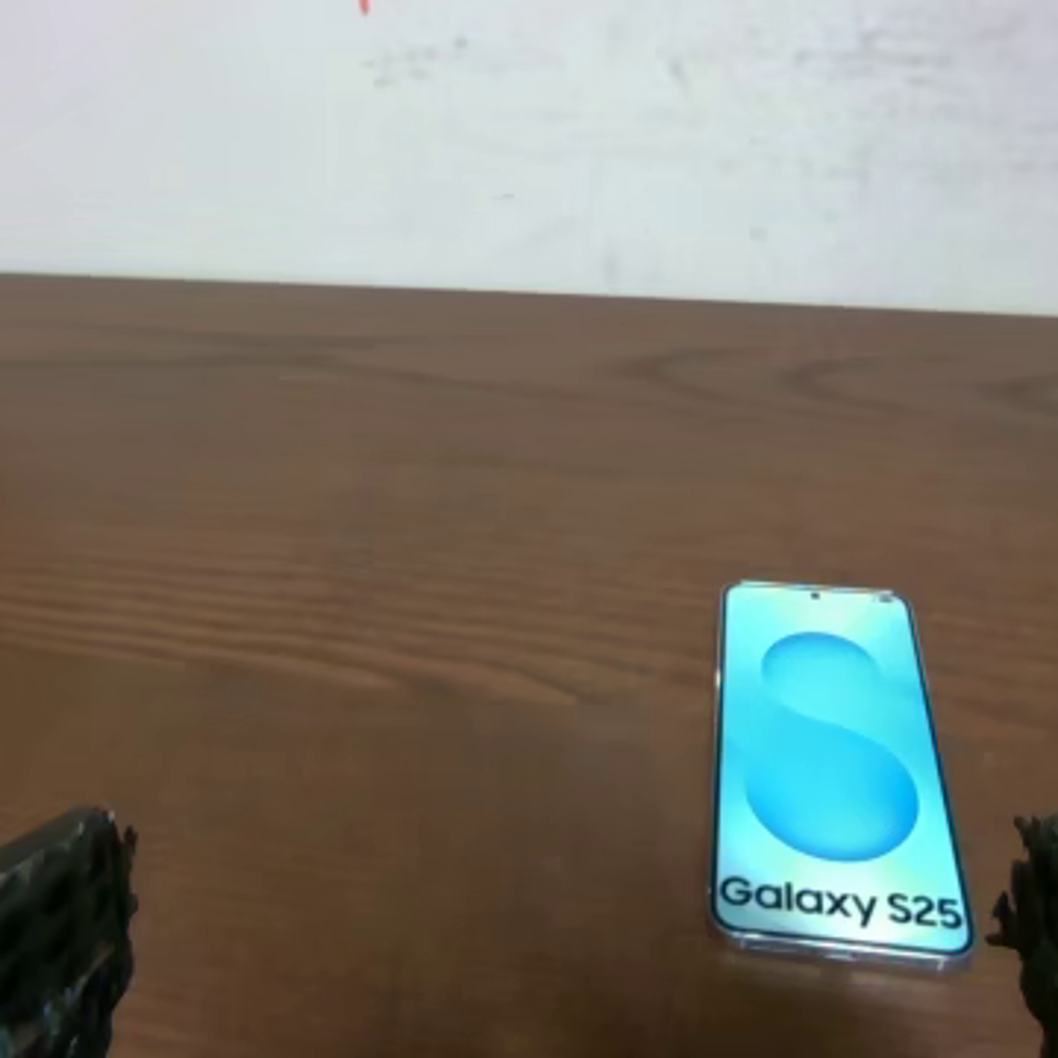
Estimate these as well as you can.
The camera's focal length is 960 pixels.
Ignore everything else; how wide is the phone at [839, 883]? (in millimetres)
69

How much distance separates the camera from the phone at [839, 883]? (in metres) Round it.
0.26

